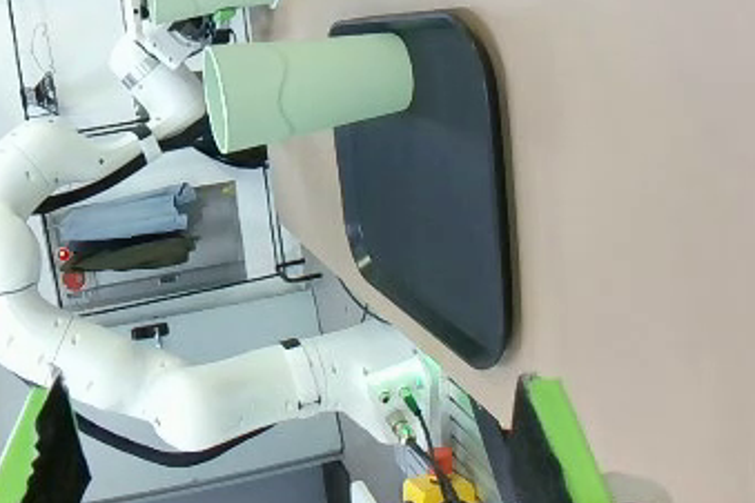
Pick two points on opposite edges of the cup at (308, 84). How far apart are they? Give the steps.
True span ~ 7.0 cm
Opposite edges: (299, 42), (318, 129)
Span in pixels = sqrt((318 - 299)**2 + (129 - 42)**2) = 89 px
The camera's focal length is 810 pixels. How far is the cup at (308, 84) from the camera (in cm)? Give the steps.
Distance = focal length * true span / span in pixels = 810 * 7.0 / 89 = 63.7 cm
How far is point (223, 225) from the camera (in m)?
4.58
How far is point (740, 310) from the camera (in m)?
0.32
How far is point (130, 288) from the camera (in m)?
4.48
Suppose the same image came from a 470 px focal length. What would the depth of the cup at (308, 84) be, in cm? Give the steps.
Distance = focal length * true span / span in pixels = 470 * 7.0 / 89 = 37.0 cm
